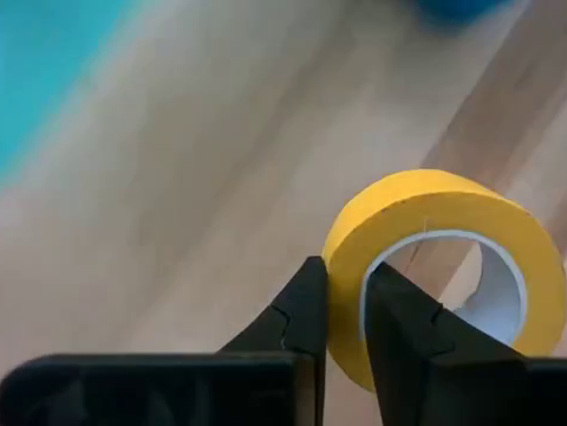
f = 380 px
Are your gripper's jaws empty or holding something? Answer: They are holding something, closed around one side of a ring-shaped roll.
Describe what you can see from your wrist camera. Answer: My black gripper is holding a yellow roll of tape with a white inner core by its rim. Behind it is a blurry, light wood-toned surface with a browner band on the right. There is a turquoise area in the top left corner and a blue object partly in view at the top.
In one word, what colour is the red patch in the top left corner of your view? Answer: Turquoise
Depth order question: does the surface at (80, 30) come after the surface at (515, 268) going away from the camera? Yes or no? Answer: yes
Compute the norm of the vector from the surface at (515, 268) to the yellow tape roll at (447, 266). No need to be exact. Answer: ~90 millimeters
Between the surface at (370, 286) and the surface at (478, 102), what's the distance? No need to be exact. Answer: ~137 millimeters
